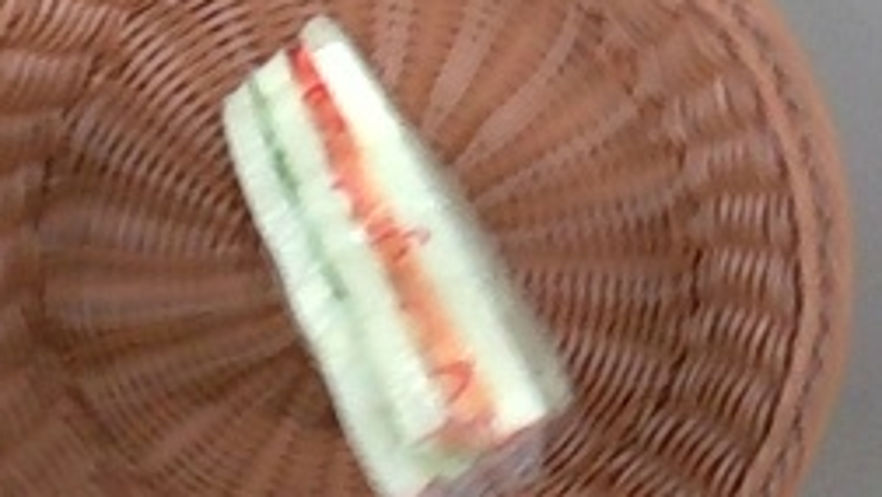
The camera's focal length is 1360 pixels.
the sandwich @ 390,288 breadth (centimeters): 5.7
